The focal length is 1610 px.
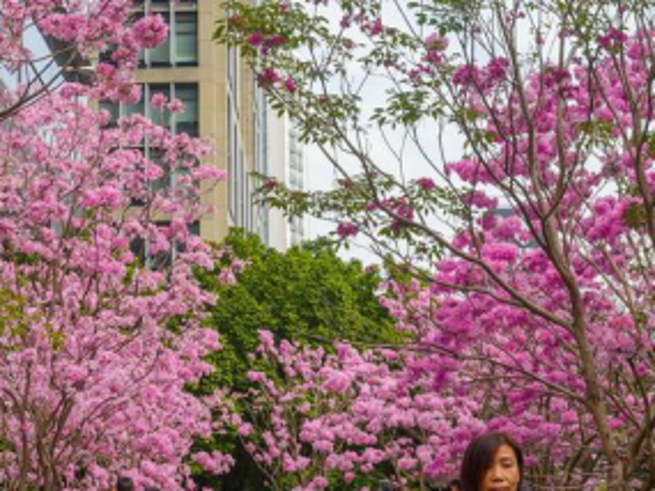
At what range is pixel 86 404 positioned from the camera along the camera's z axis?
77.2ft

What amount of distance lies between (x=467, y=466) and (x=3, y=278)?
1631 cm

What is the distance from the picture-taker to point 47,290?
2239cm

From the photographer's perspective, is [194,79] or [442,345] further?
[194,79]

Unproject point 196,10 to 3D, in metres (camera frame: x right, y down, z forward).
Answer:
(-5.94, -10.66, 73.02)

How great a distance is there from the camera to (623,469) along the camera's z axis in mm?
14185

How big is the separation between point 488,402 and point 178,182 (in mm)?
5739

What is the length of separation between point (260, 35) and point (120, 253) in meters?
8.84

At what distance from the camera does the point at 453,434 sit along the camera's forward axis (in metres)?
22.2

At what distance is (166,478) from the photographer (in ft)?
103

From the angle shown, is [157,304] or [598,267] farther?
[157,304]

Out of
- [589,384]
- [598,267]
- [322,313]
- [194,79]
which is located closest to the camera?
[589,384]

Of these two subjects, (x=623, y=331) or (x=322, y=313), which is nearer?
(x=623, y=331)

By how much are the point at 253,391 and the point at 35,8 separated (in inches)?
1243

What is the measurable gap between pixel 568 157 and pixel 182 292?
1120 centimetres

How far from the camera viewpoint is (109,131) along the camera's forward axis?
22.6m

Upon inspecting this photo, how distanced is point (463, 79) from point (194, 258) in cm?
1343

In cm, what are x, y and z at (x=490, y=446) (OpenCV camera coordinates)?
(67, 82, 656)

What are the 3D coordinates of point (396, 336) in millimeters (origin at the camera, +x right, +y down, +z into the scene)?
(1398, 1843, 32544)

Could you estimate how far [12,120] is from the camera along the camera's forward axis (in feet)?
69.5

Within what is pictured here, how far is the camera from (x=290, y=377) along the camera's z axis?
4308 centimetres

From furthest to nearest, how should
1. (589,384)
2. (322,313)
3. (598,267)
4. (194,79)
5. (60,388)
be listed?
(194,79), (322,313), (60,388), (598,267), (589,384)

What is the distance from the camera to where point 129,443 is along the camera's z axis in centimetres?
3011
